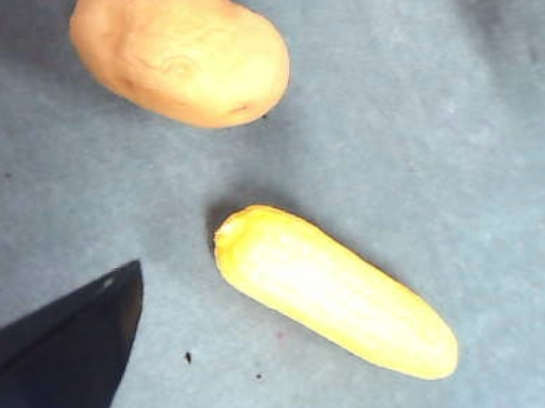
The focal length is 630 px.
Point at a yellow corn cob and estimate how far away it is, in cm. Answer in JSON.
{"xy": [274, 257], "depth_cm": 27.4}
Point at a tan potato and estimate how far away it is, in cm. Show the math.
Location: (191, 56)
Edge pixels: (75, 10), (285, 87)
Span in the image = sqrt((285 - 75)^2 + (87 - 10)^2) = 224 px
Real span ≈ 9.2 cm
Depth = focal length * real span / span in the image = 630 * 9.2 / 224 = 25.9 cm
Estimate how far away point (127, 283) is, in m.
0.116
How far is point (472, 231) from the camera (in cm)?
36.8
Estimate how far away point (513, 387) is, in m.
0.355
